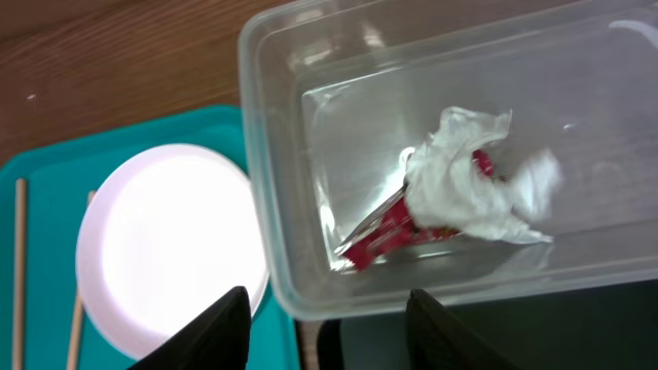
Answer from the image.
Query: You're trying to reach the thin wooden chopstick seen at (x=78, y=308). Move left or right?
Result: left
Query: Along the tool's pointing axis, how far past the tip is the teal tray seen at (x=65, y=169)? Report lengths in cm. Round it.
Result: About 25cm.
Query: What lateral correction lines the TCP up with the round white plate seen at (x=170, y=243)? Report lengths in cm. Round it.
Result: 14cm to the left or so.
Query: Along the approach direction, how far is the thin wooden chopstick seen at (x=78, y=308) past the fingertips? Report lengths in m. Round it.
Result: About 0.16m, forward only.
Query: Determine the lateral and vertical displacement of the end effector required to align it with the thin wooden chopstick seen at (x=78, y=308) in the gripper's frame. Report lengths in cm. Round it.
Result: Move the gripper 24cm to the left and 17cm down.
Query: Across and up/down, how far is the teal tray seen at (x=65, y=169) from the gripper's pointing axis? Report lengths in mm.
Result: In the gripper's own frame, pointing the fingers straight at the teal tray seen at (x=65, y=169) calls for a shift of 273mm to the left and 58mm down.
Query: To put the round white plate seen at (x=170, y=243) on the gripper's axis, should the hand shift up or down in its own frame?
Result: For pointing at the round white plate seen at (x=170, y=243), the required vertical shift in the tool frame is down.
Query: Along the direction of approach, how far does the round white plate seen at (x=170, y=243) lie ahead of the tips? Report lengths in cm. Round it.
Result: 18cm in the pointing direction.
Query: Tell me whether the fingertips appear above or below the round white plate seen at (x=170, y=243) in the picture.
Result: The fingertips appear below the round white plate seen at (x=170, y=243) in the picture.
